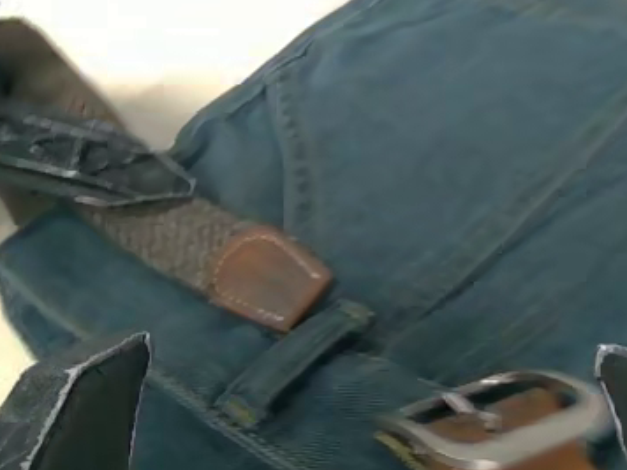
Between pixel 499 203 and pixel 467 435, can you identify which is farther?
pixel 499 203

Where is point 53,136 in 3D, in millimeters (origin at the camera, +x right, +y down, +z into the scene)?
(-84, -32, 227)

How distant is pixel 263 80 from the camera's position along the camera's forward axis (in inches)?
12.30

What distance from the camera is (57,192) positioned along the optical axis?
0.231m

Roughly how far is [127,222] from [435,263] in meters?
0.104

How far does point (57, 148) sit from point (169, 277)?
0.055 metres

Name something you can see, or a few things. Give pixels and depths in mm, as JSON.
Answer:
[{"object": "buckle", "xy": [492, 421], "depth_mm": 151}, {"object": "braided belt", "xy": [192, 252], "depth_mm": 226}]

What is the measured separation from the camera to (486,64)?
0.293m

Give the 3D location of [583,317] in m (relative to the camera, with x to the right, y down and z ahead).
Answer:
(0.076, 0.023, 0.191)

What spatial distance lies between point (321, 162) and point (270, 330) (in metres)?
0.082

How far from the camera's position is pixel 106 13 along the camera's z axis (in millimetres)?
401

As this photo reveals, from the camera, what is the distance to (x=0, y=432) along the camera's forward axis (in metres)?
0.070

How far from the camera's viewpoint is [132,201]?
0.237 metres

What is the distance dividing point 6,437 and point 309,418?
0.391 feet

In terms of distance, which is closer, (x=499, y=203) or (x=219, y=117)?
(x=499, y=203)

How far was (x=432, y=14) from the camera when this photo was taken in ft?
1.081

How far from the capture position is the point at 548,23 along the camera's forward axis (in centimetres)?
30.7

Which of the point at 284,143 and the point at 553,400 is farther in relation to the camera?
the point at 284,143
